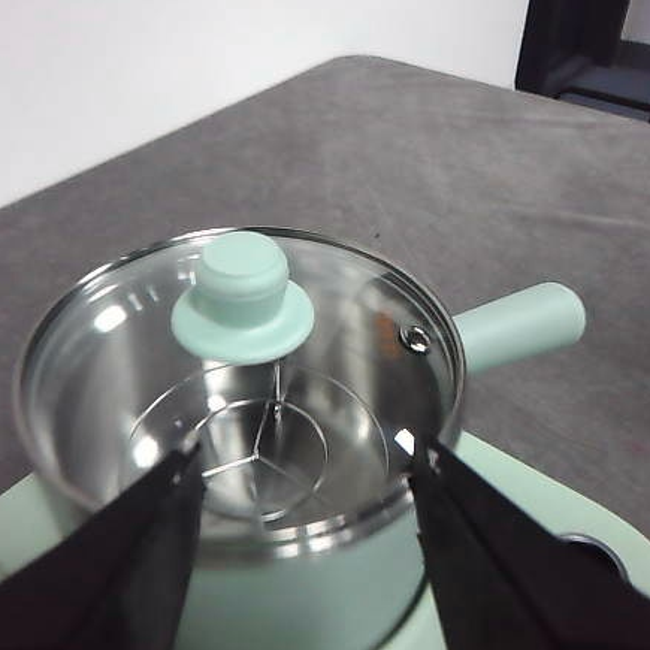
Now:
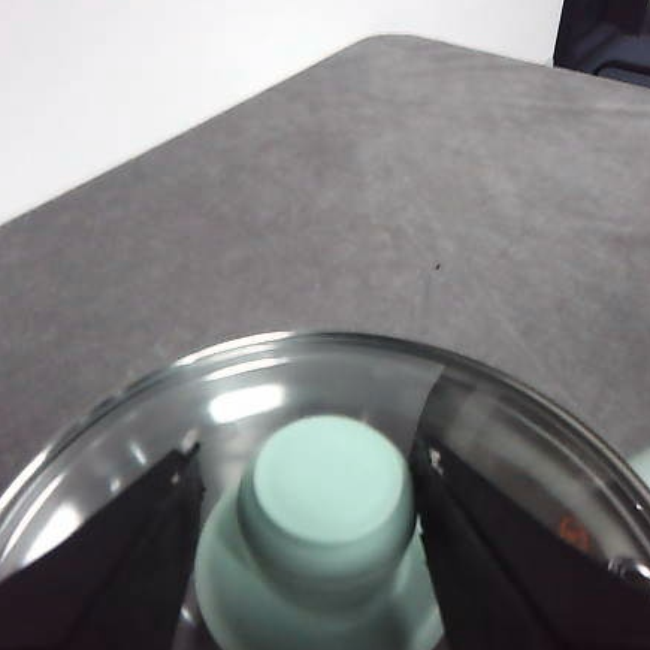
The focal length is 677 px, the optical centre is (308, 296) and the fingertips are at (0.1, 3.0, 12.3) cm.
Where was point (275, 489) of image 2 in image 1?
[213, 257]
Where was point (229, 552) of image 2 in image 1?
[192, 308]
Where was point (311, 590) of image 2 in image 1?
[232, 303]
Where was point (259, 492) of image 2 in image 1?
[205, 259]
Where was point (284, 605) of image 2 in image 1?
[223, 328]
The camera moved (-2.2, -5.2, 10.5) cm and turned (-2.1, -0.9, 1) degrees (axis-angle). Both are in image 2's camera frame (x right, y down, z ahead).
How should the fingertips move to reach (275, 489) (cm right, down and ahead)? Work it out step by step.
Same point in image 1: (213, 257)
Lens distortion: small
With the camera's turn undone = (213, 257) rotated by (2.1, 0.9, -1) degrees = (223, 234)
Parallax in y = 234 - 489 = -255 px
Pixels from centre = 234 - 296 = -62 px
Depth = (focal length * move down - pixels from centre * move ahead) / parallax = (677 * (-5.2) - (-62) * 10.5) / (-255) = (-3520.4 - (-651)) / (-255) = -2869.4 / (-255) = 11.3 cm
Right of the camera = (x - centre x) * depth / focal length = (275 - 308) * 11.3 / 677 = -0.6 cm
Down from the camera = (y - centre y) * depth / focal length = (489 - 296) * 11.3 / 677 = 3.2 cm
Offset = (right, down, depth) - fingertips = (-0.6, 3.2, 11.3) - (0.1, 3.0, 12.3) = (-0.7, 0.2, -1.0) cm
Is that point where the fingertips would close? yes
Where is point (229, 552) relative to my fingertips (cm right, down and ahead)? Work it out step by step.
Same point in image 1: (192, 308)
Lens distortion: small
With the camera's turn undone = (192, 308) rotated by (2.1, 0.9, -1) degrees = (203, 285)
Parallax in y = 285 - 552 = -267 px
Pixels from centre = 285 - 296 = -11 px
Depth = (focal length * move down - pixels from centre * move ahead) / parallax = (677 * (-5.2) - (-11) * 10.5) / (-267) = (-3520.4 - (-115.5)) / (-267) = -3404.9 / (-267) = 12.8 cm
Right of the camera = (x - centre x) * depth / focal length = (229 - 308) * 12.8 / 677 = -1.5 cm
Down from the camera = (y - centre y) * depth / focal length = (552 - 296) * 12.8 / 677 = 4.8 cm
Offset = (right, down, depth) - fingertips = (-1.5, 4.8, 12.8) - (0.1, 3.0, 12.3) = (-1.6, 1.8, 0.5) cm
Is that point where the fingertips would close? no
